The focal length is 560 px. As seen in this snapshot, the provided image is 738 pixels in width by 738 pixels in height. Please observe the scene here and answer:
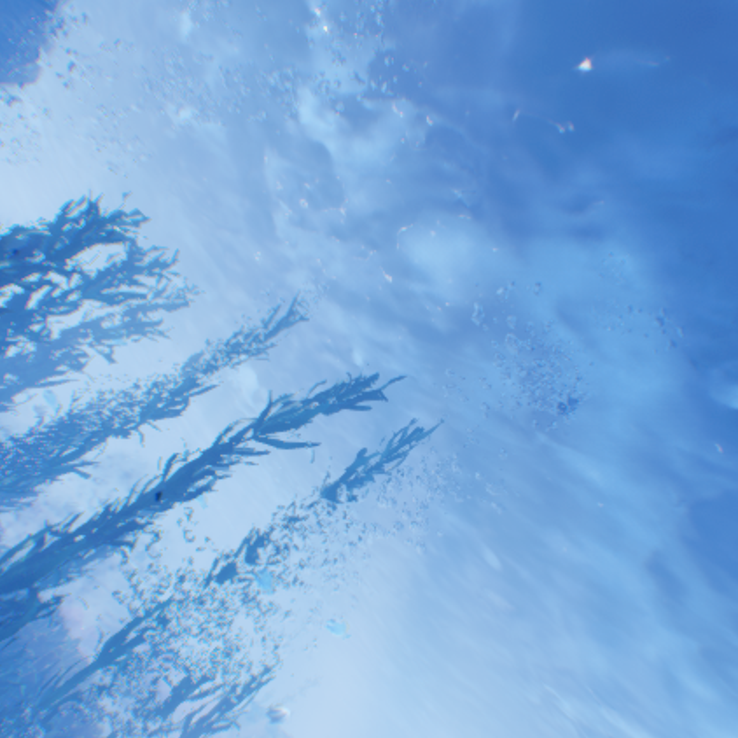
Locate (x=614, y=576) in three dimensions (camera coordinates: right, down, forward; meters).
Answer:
(6.83, 5.76, 14.53)

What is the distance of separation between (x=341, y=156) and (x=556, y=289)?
7.01m

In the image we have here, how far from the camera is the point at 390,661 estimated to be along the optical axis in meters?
39.3

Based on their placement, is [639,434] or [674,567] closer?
[639,434]

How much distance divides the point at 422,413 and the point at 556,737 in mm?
16877

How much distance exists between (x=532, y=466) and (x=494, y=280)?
5.40m

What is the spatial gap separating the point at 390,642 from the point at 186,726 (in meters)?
30.1

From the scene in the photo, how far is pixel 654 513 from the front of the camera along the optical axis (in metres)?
12.4

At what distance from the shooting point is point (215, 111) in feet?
64.2

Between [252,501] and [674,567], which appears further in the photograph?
[252,501]

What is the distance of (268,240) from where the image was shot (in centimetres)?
2114

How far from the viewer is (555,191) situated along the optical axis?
10815mm

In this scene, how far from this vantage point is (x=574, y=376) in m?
12.5

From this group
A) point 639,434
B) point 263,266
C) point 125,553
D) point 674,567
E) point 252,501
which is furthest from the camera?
point 252,501

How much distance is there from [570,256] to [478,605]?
16662mm

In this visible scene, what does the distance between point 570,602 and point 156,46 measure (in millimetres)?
22845

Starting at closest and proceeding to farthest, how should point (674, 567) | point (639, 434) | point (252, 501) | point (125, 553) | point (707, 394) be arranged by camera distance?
1. point (707, 394)
2. point (639, 434)
3. point (674, 567)
4. point (125, 553)
5. point (252, 501)

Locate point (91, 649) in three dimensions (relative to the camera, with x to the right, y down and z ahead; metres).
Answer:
(-10.20, 10.43, 20.13)

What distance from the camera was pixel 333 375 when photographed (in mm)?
22447

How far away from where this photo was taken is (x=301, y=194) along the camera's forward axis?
704 inches

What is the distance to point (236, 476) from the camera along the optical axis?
4739cm

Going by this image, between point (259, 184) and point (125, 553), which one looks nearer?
point (259, 184)

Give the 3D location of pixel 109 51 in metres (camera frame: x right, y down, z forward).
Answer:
(-9.87, -11.97, 23.91)
